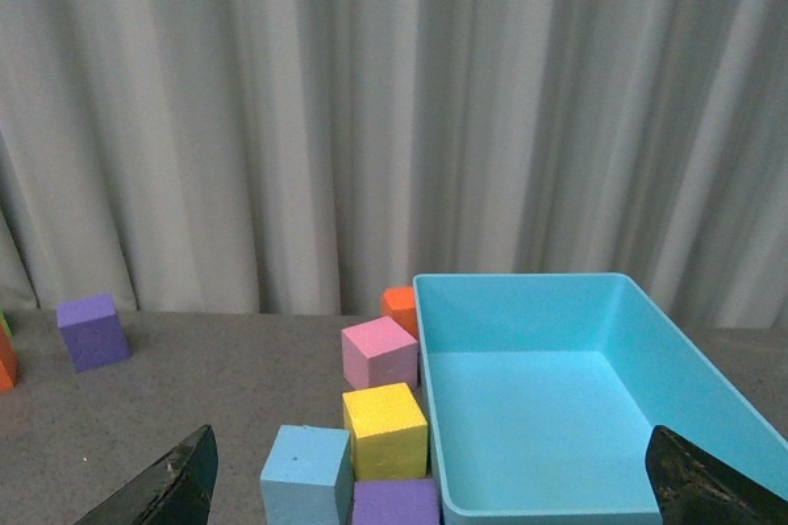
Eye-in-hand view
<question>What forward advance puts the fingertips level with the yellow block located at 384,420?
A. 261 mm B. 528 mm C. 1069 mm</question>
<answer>A. 261 mm</answer>
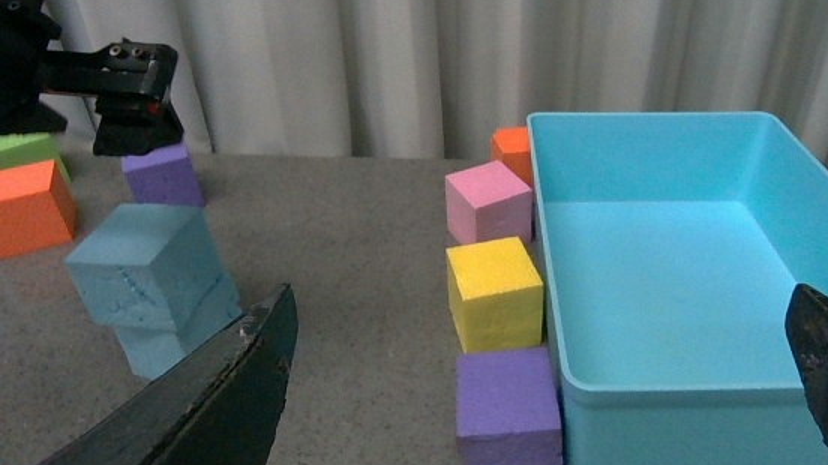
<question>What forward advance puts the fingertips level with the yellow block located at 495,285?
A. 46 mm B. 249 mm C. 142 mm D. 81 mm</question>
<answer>B. 249 mm</answer>
